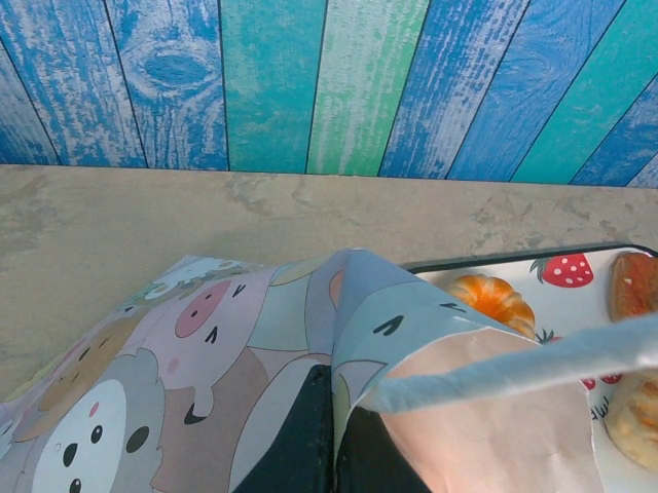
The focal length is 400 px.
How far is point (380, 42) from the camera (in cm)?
39.1
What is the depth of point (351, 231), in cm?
44.5
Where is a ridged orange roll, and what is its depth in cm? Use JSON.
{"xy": [487, 295], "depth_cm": 36.3}
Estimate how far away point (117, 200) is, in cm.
42.4
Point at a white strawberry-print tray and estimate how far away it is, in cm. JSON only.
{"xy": [565, 287], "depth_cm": 43.8}
